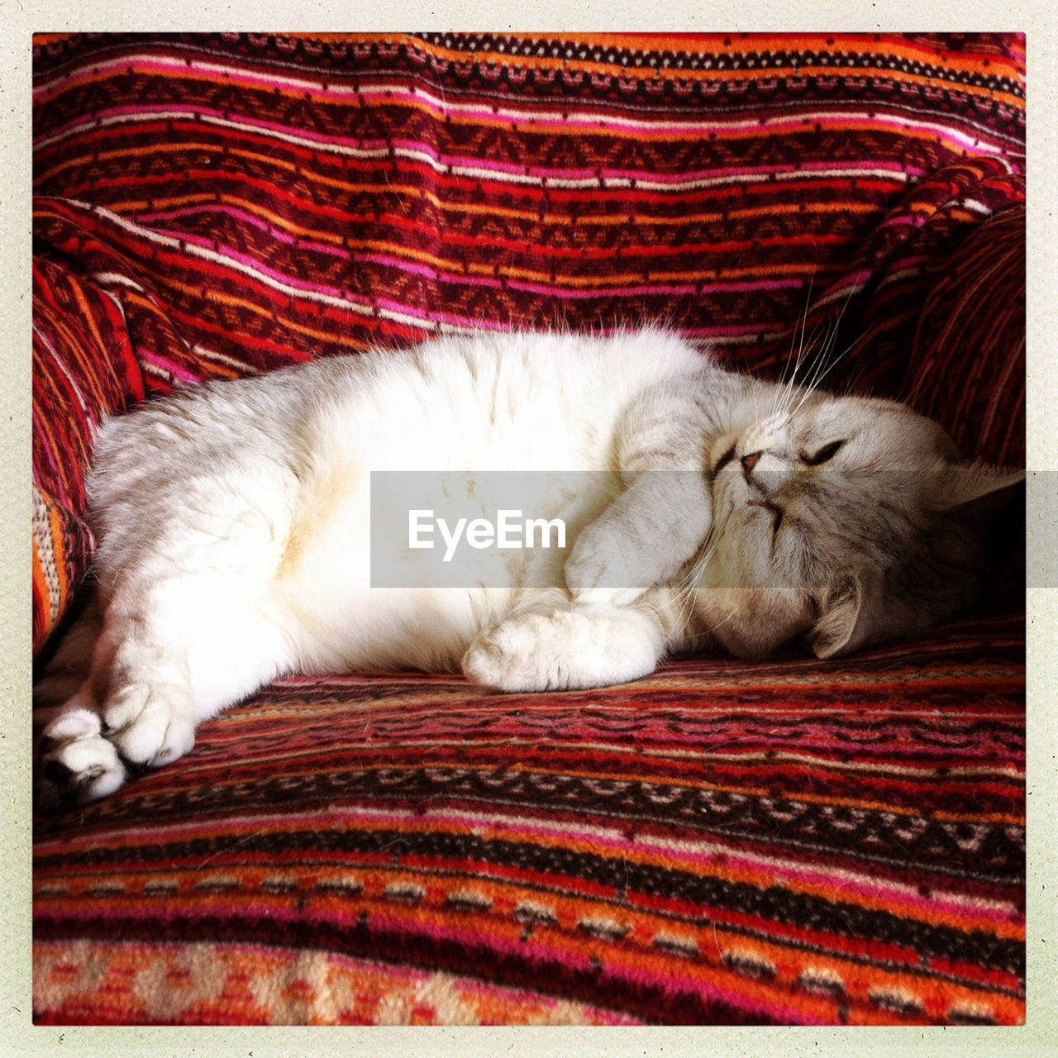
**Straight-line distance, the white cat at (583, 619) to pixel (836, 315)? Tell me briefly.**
roughly 27.2 centimeters

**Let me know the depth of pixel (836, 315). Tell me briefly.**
About 74.7 centimeters from the camera.

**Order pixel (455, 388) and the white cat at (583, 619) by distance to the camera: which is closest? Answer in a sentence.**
The nearer one is the white cat at (583, 619).

